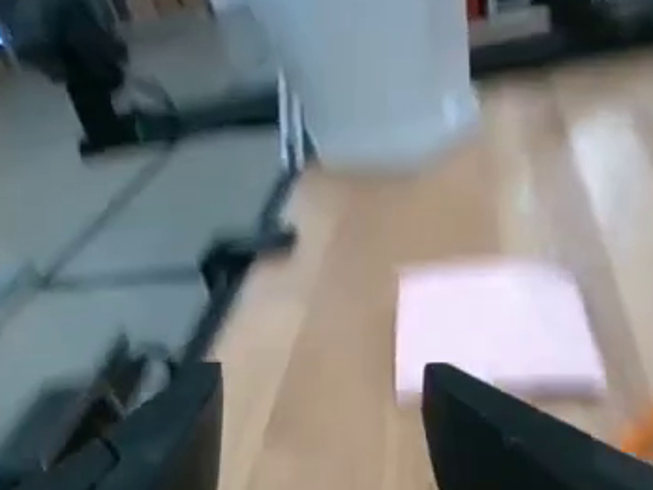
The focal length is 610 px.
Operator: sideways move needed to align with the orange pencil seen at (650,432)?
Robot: 0.115 m right
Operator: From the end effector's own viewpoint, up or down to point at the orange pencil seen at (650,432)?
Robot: down
